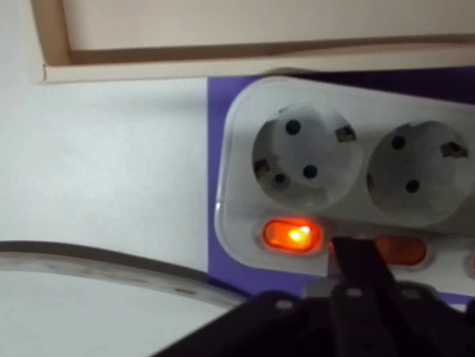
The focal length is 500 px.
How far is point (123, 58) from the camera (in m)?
0.206
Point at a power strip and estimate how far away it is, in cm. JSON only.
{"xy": [465, 221], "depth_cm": 19.1}
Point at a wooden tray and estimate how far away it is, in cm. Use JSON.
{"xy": [131, 72], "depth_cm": 19.5}
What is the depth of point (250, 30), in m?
0.203
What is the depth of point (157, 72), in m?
0.196
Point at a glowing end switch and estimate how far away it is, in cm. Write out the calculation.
Pixel: (292, 234)
Edges: (261, 236), (323, 236)
Size in pixels = 323 - 261 = 62 px
Actual size: about 2.4 cm
Depth = focal length * actual size / size in pixels = 500 * 2.4 / 62 = 19.4 cm
